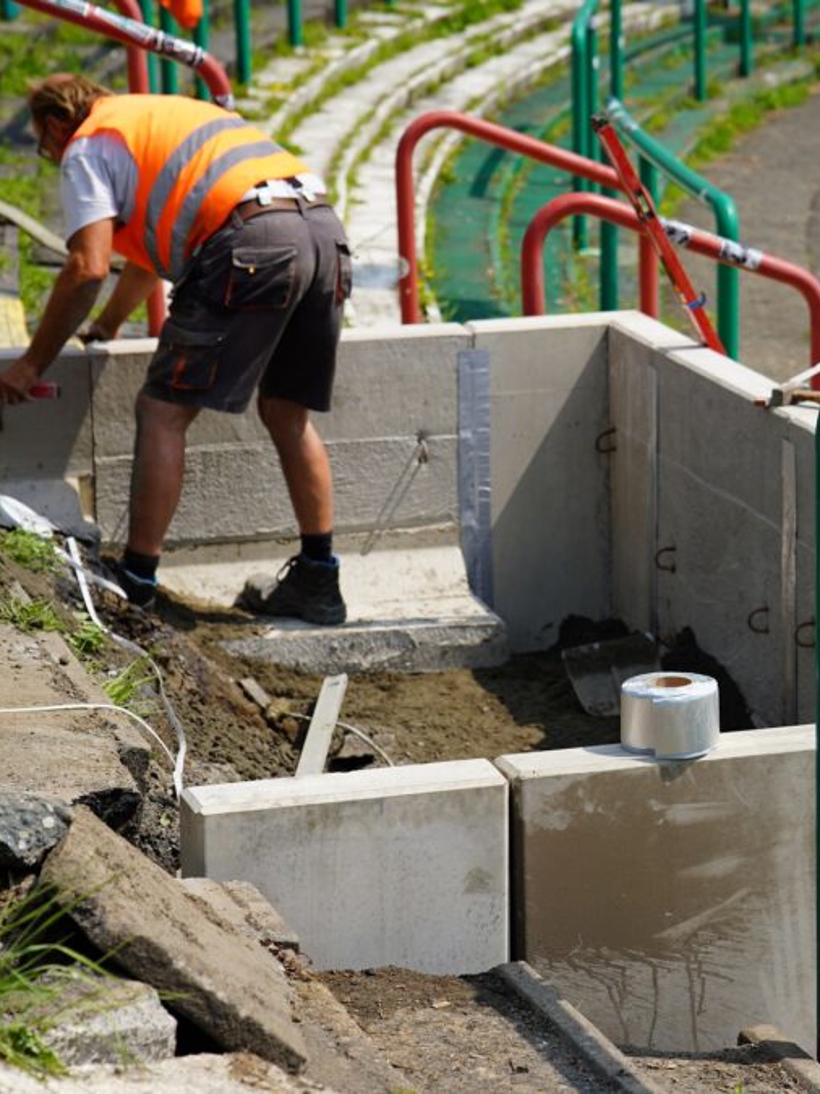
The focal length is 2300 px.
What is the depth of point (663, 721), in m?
4.008
